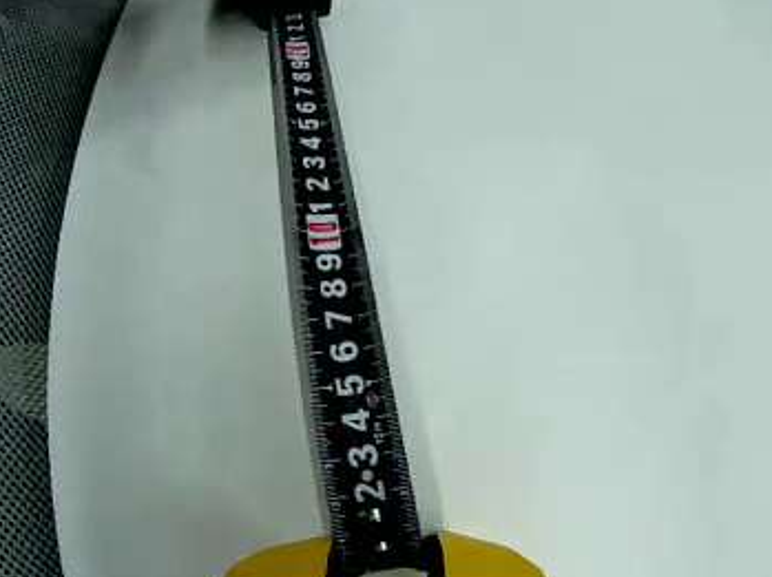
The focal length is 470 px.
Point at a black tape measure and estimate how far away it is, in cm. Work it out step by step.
Location: (352, 418)
Opposite edges: (295, 301), (369, 286)
Size in the image = √((369 - 295)² + (301 - 286)²) = 76 px
Real size ≈ 2.1 cm
Depth = focal length · real size / size in the image = 470 · 2.1 / 76 = 13.0 cm
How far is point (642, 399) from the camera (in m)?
0.135
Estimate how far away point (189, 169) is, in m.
0.177
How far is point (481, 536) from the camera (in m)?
0.126
